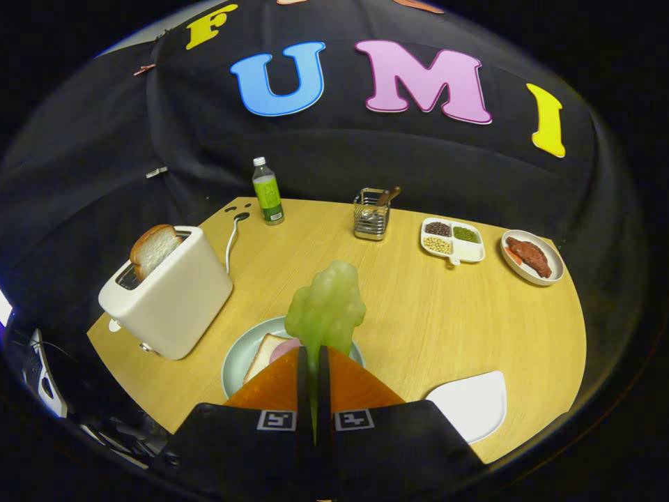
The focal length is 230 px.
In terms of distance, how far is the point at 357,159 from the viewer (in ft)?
2.092

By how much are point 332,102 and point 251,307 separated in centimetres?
64.3

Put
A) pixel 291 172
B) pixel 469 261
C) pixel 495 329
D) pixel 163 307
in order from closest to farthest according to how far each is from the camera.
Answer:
pixel 163 307
pixel 495 329
pixel 469 261
pixel 291 172

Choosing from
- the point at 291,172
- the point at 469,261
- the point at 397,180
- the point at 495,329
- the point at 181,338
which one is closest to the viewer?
the point at 181,338

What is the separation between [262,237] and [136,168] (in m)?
0.706

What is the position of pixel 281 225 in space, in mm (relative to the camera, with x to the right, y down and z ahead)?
(-149, -84, 637)

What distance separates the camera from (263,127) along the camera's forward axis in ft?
2.076

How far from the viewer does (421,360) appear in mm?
278

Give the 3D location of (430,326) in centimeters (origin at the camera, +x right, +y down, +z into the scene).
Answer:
(15.6, 13.6, 32.6)

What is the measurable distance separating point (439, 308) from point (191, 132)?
1.073 m

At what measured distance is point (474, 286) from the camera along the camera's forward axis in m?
0.385

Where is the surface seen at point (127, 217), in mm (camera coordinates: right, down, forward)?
(-819, -171, 622)

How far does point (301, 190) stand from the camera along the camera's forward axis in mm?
772

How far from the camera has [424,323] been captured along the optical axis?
33.4 cm

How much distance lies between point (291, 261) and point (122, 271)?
0.347m

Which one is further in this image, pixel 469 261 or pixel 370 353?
pixel 469 261

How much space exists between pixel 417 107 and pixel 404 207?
0.367 meters

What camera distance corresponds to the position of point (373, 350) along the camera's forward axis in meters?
0.302

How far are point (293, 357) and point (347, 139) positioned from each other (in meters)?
0.661

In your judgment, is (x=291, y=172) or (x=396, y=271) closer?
(x=396, y=271)

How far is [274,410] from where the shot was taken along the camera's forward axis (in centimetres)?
6.8

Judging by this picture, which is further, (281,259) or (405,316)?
(281,259)

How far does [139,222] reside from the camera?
68.5 centimetres
